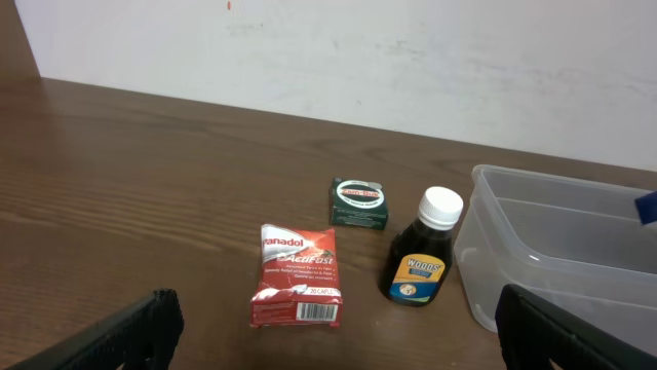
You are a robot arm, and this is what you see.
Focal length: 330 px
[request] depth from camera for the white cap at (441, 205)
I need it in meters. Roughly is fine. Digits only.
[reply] 0.24
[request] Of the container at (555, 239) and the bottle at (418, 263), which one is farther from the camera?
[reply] container
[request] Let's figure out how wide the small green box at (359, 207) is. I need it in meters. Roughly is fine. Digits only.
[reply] 0.06
